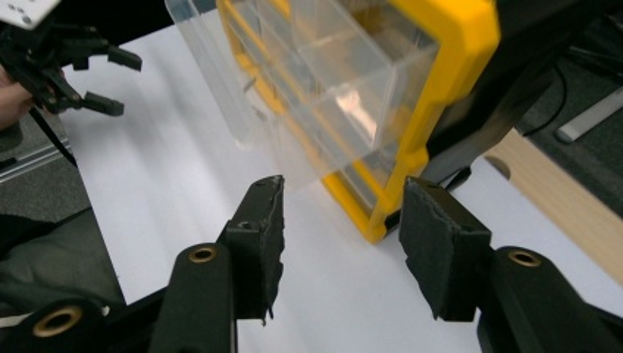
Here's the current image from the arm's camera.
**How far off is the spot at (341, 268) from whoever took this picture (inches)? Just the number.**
15.1

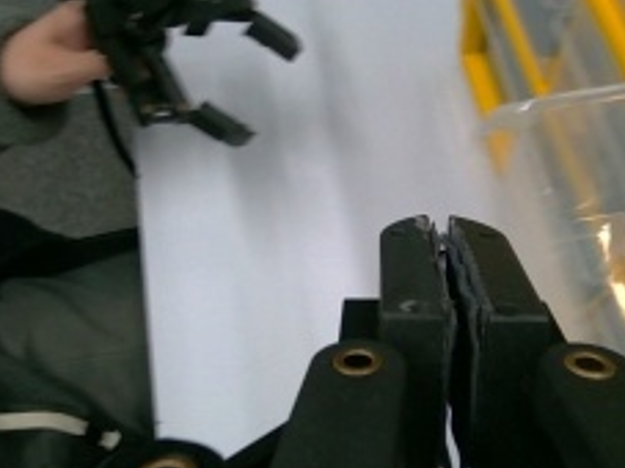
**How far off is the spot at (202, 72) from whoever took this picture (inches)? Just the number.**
21.9

